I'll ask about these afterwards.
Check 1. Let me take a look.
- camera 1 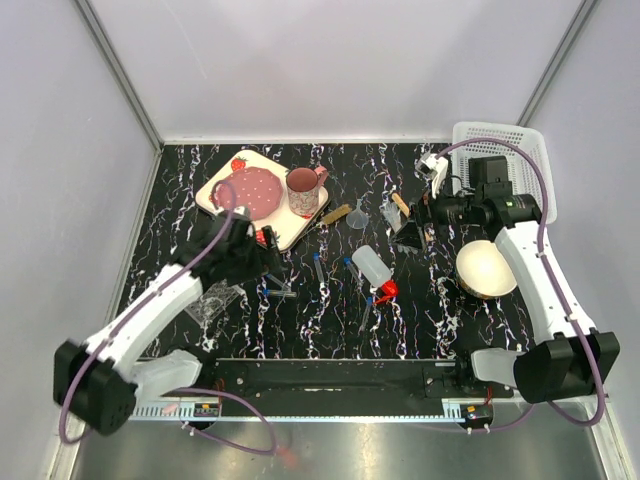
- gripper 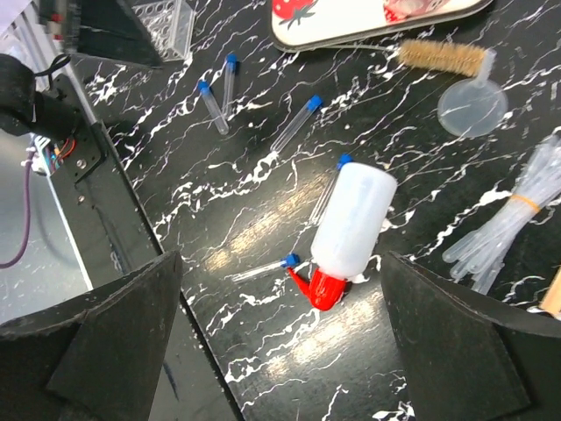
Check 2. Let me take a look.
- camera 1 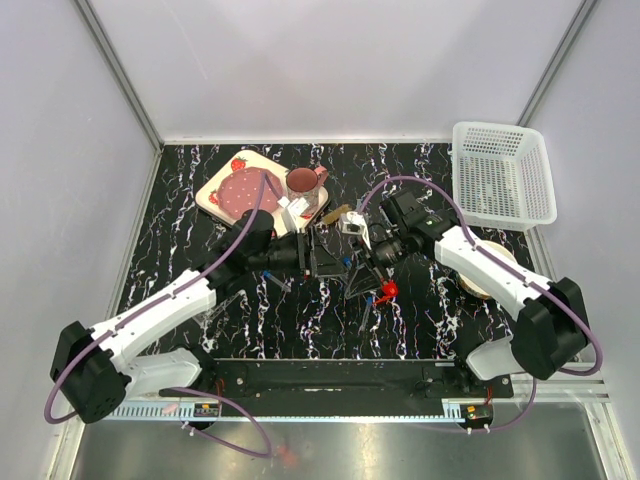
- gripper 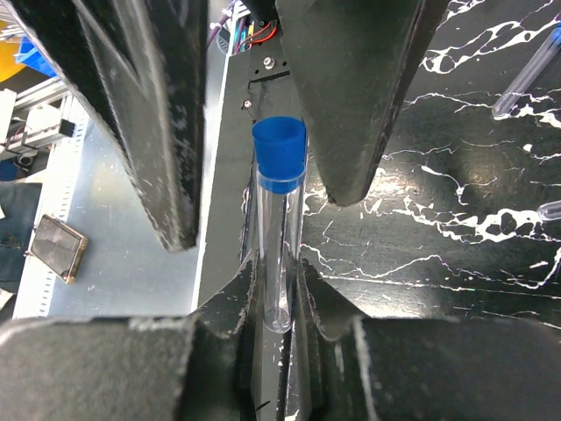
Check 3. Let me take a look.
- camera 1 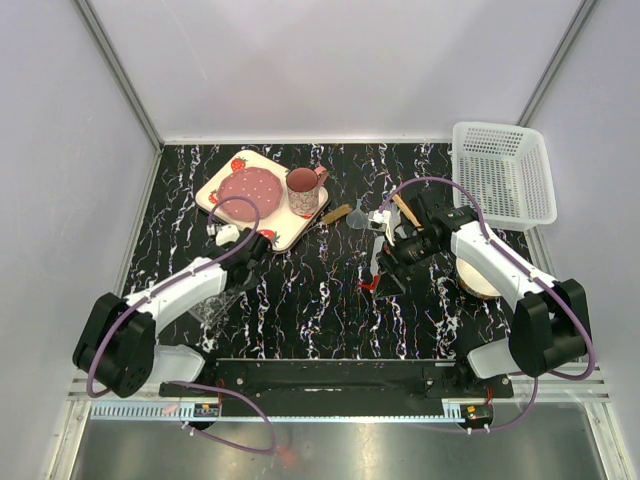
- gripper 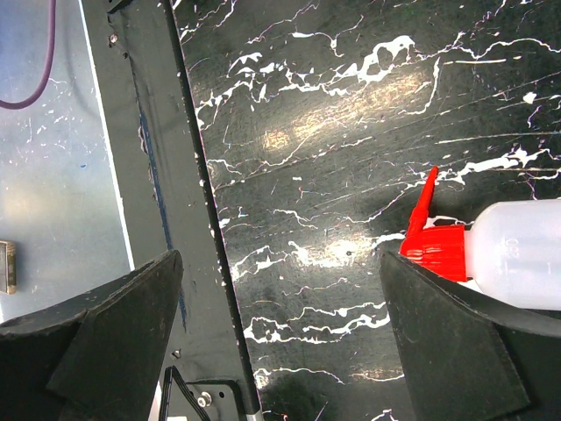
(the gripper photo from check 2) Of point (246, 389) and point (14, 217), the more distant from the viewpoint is point (14, 217).
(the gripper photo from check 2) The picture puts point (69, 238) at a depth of 56.1 cm.
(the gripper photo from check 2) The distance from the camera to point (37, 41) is 7.4 cm.
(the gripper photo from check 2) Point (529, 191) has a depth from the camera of 25.9 cm.
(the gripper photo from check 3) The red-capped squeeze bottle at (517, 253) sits 17.4 cm from the camera.
